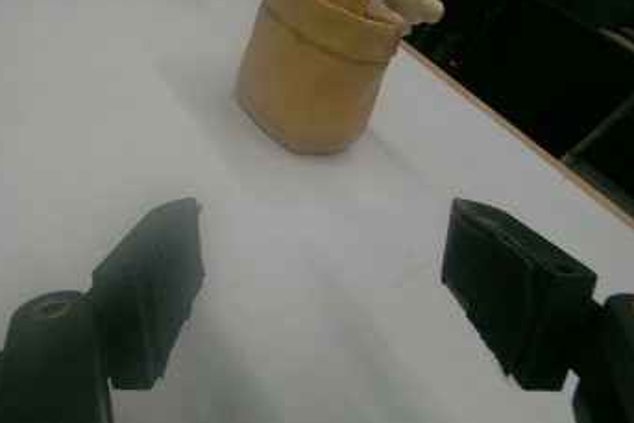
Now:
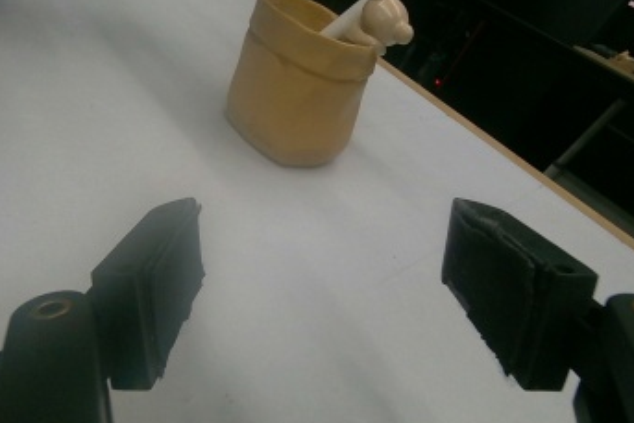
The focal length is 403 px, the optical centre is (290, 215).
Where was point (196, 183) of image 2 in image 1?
[202, 170]
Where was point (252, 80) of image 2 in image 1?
[265, 58]
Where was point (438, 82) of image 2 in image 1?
[454, 63]
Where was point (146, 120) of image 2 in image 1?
[150, 100]
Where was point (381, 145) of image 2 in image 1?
[399, 131]
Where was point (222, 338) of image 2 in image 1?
[227, 343]
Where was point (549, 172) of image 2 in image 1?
[565, 161]
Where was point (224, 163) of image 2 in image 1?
[233, 148]
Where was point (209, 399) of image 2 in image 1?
[211, 412]
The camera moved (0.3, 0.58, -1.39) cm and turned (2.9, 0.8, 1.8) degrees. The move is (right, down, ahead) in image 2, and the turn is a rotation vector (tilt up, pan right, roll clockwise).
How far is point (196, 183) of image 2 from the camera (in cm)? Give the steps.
Same point in image 1: (202, 170)
Lens distortion: small
Without the rotation = (202, 170) rotated by (-2.9, -0.8, -1.8) degrees = (195, 193)
Disparity in y = 193 - 183 = 10 px
Pixels from centre = 193 - 215 = -22 px
Depth = (focal length × move down - pixels from centre × move ahead) / disparity = (403 × 0.58 - (-22) × (-1.39)) / 10 = (233.74 - 30.58) / 10 = 203.16 / 10 = 20.3 cm
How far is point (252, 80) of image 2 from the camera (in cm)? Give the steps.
Same point in image 1: (265, 58)
Lens distortion: small
Without the rotation = (265, 58) rotated by (-2.9, -0.8, -1.8) degrees = (255, 82)
Disparity in x = 255 - 252 = 3 px, too small to triangulate
Depth ≈ 23.1 cm
